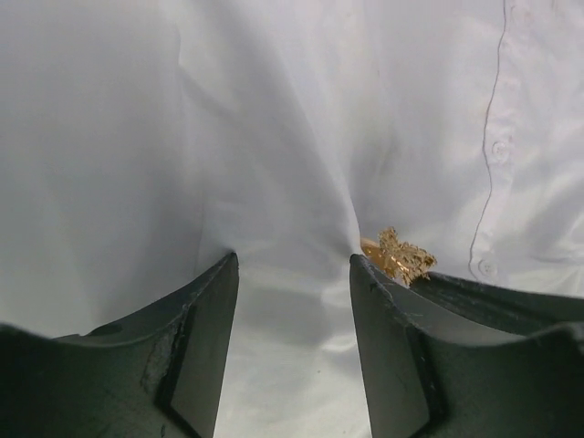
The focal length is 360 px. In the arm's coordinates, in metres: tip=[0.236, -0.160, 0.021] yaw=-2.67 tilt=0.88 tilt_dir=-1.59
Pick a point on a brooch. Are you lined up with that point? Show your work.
Brooch: at (401, 256)
Where the gripper would land if it went straight down: (284, 261)
Gap right in the image: about 0.044 m
Gap up in the image: about 0.002 m
Image right, in the arm's axes = (cos(yaw), sin(yaw)) = (cos(-2.67), sin(-2.67)) = (-0.891, -0.454)
Image up, in the arm's axes = (-sin(yaw), cos(yaw)) = (0.454, -0.891)
Move = gap right * image right + gap up * image up = 0.044 * (-0.891, -0.454) + 0.002 * (0.454, -0.891) = (-0.038, -0.022) m
New position = tip + move = (0.236, -0.160) + (-0.038, -0.022) = (0.198, -0.182) m
Length of the move = sqrt((-0.038)^2 + (-0.022)^2) = 0.044 m
Lined up (within 0.02 m)? 0.044 >= 0.02, so no
